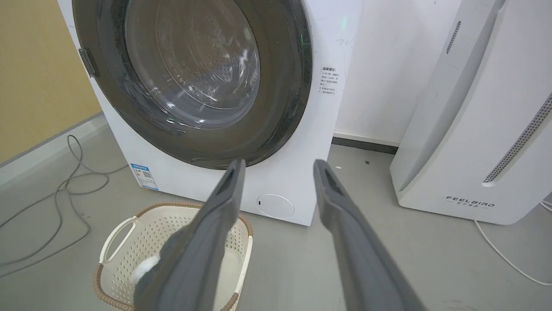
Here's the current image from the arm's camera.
- Of pixel (397, 243) and pixel (297, 150), which has the smaller depth?
- Pixel (297, 150).
- Depth to pixel (292, 51), please.
- Around 13.0 inches.
- distance camera pixel (359, 49)
- Around 30.5 inches.
- I'd like to know how much farther pixel (122, 19) is than pixel (340, 29) from where the camera is.
- Around 3.2 inches.
- i need the depth for pixel (266, 128)
- Around 16.8 inches.
- how far away is pixel (297, 150) from pixel (397, 243)
- Around 17.7 inches.
- Please estimate how far pixel (359, 49) lies from pixel (292, 51).
- Around 22.5 inches.
